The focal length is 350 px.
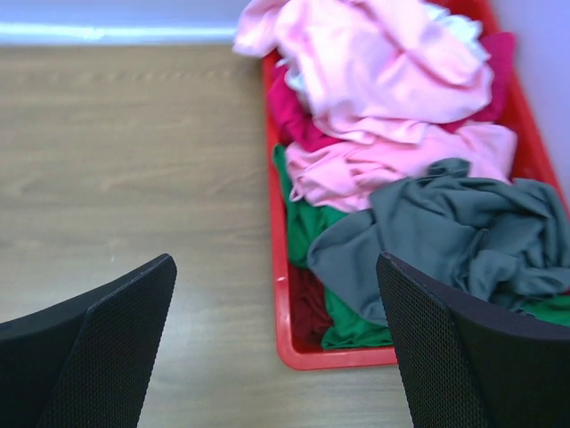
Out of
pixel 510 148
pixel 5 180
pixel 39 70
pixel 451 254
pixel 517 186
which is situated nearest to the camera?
pixel 451 254

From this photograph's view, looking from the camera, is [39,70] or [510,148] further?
[39,70]

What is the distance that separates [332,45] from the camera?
309 mm

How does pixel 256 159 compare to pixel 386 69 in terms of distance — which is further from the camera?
pixel 256 159

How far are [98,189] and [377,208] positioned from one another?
0.33 meters

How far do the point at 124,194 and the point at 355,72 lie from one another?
301mm

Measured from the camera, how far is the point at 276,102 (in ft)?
1.16

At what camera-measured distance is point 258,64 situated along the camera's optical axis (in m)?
0.50

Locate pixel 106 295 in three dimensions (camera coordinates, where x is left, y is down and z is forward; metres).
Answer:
(0.052, 0.023, 0.099)

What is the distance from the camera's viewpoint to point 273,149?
1.122ft

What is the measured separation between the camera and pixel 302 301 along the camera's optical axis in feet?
1.10

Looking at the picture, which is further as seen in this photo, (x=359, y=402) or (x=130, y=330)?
(x=359, y=402)

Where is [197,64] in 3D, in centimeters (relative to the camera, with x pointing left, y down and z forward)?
(12.9, -21.7, 49.9)

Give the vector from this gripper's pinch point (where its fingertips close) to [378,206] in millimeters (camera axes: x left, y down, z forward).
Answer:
(-87, -28, 159)

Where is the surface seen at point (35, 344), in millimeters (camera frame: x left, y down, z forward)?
(50, 25, 68)

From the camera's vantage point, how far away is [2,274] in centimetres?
38.6

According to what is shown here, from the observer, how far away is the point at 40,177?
1.409ft

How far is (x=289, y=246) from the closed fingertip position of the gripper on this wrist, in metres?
0.18

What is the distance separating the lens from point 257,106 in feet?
1.55

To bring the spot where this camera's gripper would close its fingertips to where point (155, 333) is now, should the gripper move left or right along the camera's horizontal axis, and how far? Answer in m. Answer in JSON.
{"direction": "left", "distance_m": 0.042}

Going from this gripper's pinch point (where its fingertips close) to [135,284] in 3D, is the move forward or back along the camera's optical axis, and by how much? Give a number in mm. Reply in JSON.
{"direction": "back", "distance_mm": 36}

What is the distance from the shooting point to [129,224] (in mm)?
409

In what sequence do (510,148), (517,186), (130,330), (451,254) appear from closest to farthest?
(130,330) → (451,254) → (517,186) → (510,148)

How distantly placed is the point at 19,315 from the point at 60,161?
0.19 metres

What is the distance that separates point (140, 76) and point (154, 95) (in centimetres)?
4.3

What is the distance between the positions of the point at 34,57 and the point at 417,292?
0.62 metres

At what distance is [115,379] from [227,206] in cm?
32.6
